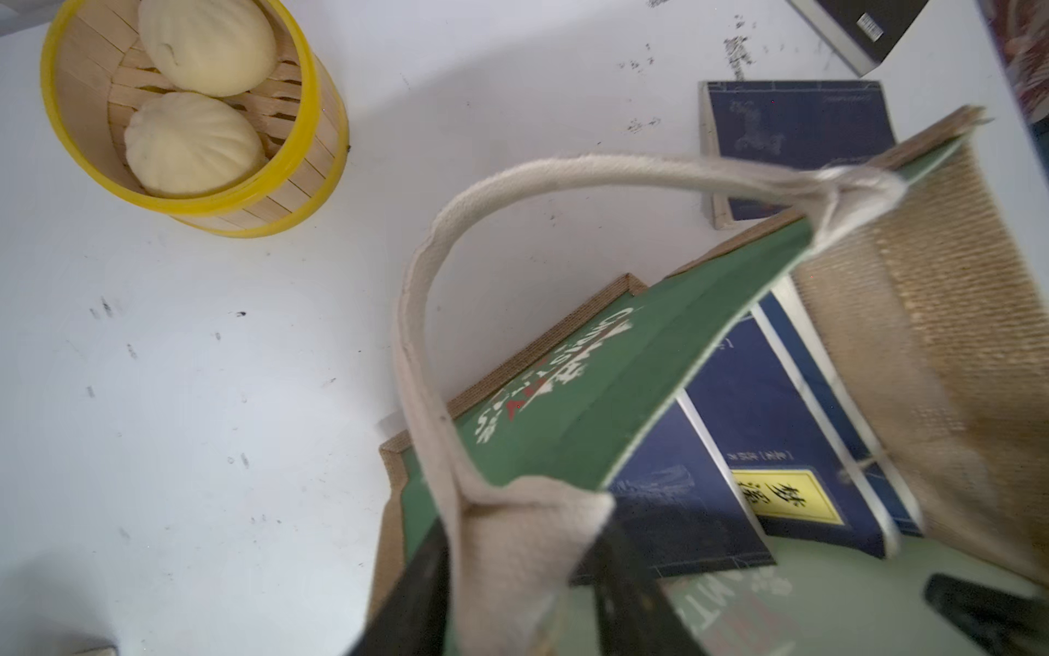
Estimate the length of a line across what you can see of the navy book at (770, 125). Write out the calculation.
True size ≈ 18.9 cm
Opposite edges: (702, 126), (889, 124)
Size in pixels = √((889 − 702)² + (126 − 124)²) = 187 px
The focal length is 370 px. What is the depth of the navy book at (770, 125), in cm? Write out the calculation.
Distance from the camera = focal length × true size ÷ size in pixels = 370 × 18.9 ÷ 187 = 37.4 cm
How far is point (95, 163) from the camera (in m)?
0.239
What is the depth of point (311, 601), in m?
0.295
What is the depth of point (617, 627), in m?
0.067
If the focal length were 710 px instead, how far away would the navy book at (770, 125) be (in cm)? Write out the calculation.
Distance from the camera = focal length × true size ÷ size in pixels = 710 × 18.9 ÷ 187 = 71.8 cm
